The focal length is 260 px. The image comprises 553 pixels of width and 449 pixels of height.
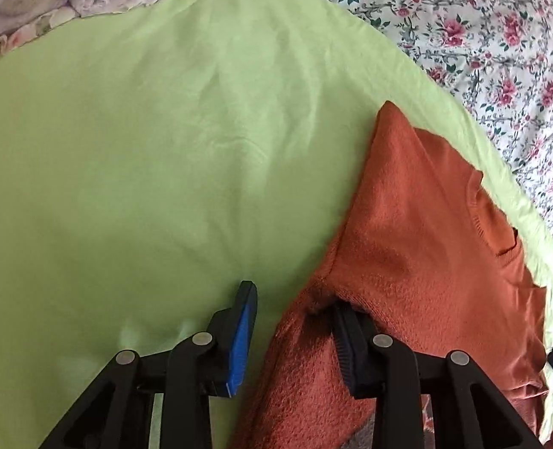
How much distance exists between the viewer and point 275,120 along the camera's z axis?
0.622 feet

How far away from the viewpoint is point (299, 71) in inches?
8.85

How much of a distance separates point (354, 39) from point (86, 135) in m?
0.335

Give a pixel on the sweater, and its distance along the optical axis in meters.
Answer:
(416, 243), 0.169 meters

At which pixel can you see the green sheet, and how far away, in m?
(147, 149), 0.143 m

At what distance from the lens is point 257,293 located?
13.1 centimetres

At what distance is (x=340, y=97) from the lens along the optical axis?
236mm

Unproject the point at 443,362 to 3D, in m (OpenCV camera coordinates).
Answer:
(0.055, 0.046, 0.066)

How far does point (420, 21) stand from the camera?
10.30 inches

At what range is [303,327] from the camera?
11.7 centimetres

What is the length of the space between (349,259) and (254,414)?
96mm

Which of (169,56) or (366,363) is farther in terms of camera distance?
(169,56)

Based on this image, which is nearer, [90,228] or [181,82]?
[90,228]

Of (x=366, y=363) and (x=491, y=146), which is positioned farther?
(x=491, y=146)

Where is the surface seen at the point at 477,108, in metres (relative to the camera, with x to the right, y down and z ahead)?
(0.352, -0.206, 0.332)

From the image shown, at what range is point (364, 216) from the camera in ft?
0.525

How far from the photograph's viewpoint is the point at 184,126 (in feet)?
0.520

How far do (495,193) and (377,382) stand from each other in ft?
1.451

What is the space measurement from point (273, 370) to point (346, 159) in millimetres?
163
